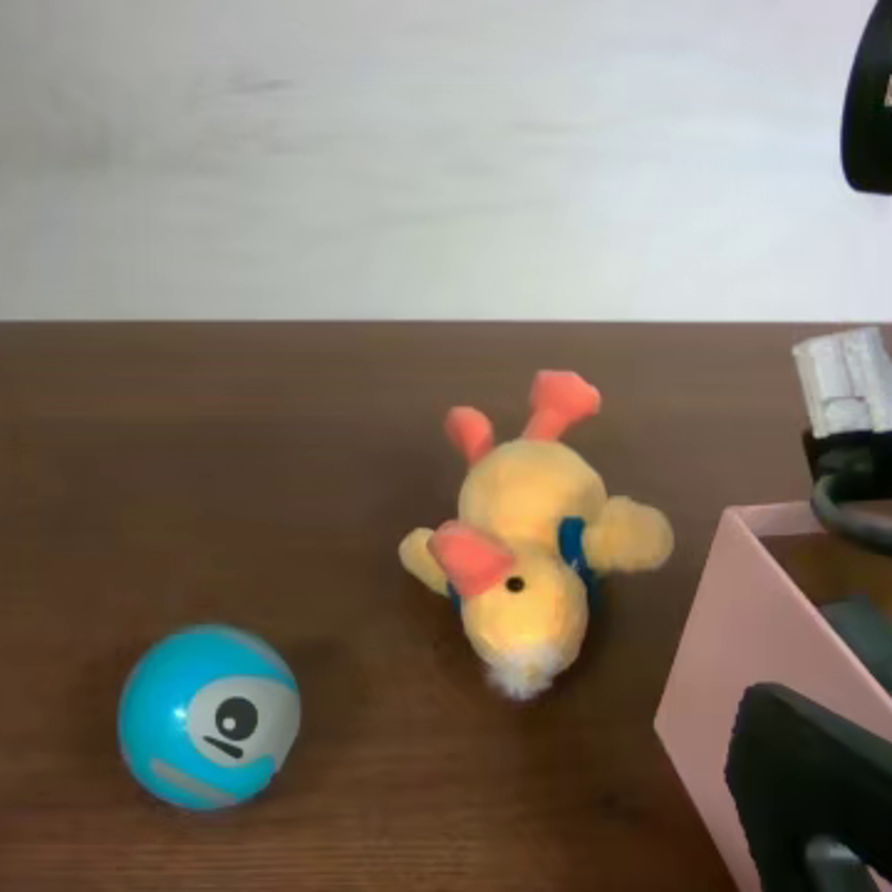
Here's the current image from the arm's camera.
**In the frame, which way do you look from the yellow plush duck at (543, 533) to find the blue ball at (209, 709): down or up?**
Down.

**In the photo, does the yellow plush duck at (543, 533) lie right or left of the blue ball at (209, 709)?**
Right.

**Would a 30 centimeters advance of the gripper leave its fingertips short of the spot where they're even with the yellow plush duck at (543, 533)?**
No.

**Along the gripper's pointing axis, does a displacement of 20 centimeters bring the fingertips beyond the plane level with the blue ball at (209, 709)?**
Yes.

